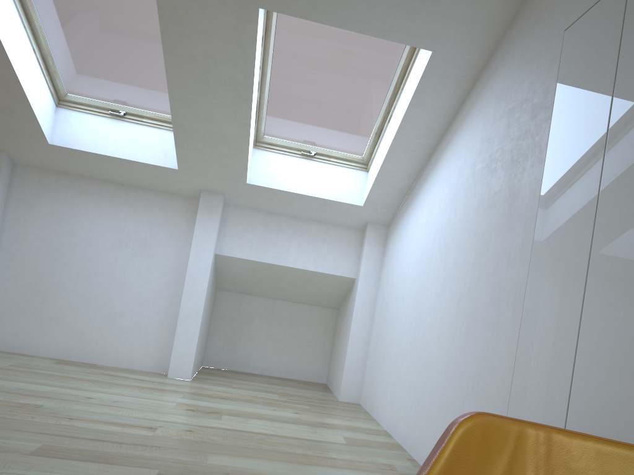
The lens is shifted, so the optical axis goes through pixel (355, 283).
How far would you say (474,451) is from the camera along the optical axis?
0.85 meters

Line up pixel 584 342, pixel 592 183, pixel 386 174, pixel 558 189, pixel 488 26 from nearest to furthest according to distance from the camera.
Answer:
pixel 584 342
pixel 592 183
pixel 558 189
pixel 488 26
pixel 386 174

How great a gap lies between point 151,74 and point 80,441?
287 cm

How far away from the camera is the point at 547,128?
2.47 metres

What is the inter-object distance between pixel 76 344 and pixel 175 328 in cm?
86

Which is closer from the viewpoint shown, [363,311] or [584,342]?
[584,342]

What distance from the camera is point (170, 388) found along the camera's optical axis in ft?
14.4

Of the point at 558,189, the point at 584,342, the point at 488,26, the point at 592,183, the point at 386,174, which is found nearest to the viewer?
the point at 584,342

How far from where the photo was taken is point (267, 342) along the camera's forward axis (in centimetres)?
604

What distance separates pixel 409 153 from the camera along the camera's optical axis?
167 inches

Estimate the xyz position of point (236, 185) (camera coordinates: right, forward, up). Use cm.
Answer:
(-105, 488, 86)

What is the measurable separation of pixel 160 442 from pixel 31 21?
311 centimetres

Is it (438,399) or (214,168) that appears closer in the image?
(438,399)

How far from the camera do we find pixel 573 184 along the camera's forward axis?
217 centimetres

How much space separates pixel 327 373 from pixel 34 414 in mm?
3449

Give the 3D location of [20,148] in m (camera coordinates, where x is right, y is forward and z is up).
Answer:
(-2.84, 4.66, 1.14)

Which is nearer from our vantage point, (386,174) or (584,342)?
(584,342)

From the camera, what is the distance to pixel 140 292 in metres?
5.03

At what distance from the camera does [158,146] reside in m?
4.71

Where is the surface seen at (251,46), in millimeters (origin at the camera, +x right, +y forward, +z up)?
(-645, 3428, 1480)

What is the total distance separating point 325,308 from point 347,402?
133 centimetres

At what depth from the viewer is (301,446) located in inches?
130

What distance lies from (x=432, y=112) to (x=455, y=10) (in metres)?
0.82
